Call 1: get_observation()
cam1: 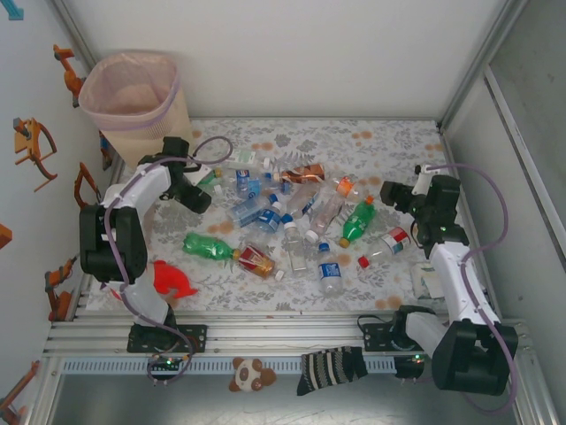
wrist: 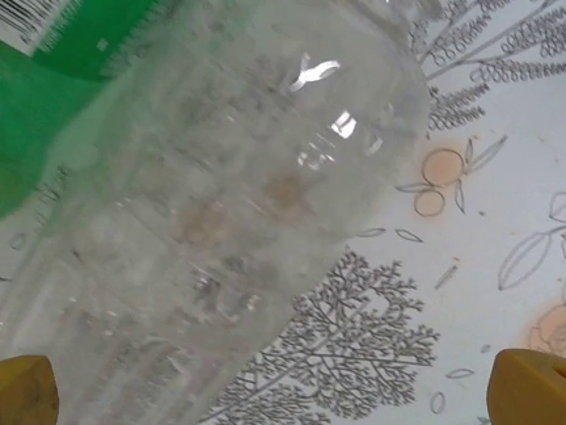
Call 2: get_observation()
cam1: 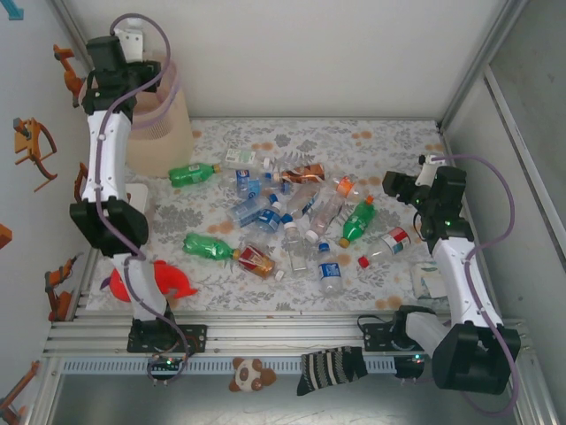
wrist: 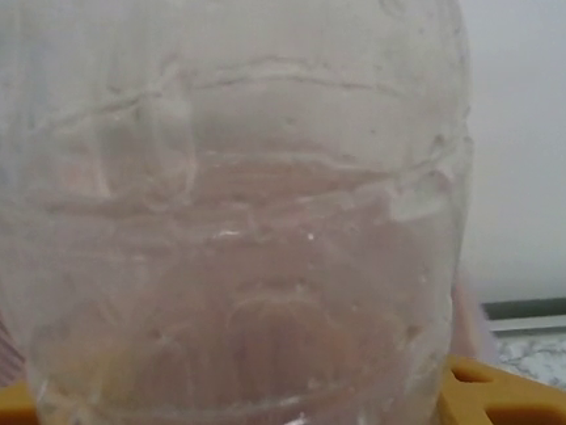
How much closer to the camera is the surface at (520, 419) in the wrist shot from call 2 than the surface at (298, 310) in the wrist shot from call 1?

0.096 m.

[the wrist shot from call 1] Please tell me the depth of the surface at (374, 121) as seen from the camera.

0.101 m.

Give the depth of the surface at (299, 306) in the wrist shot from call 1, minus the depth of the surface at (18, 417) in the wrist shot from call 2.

0.098 m.

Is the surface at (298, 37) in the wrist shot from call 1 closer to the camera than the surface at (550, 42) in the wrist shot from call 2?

Yep.

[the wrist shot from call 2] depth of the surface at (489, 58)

0.317 m.

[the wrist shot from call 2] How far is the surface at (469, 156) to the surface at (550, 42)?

0.096 m.

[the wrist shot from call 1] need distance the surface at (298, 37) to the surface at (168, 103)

0.028 m.

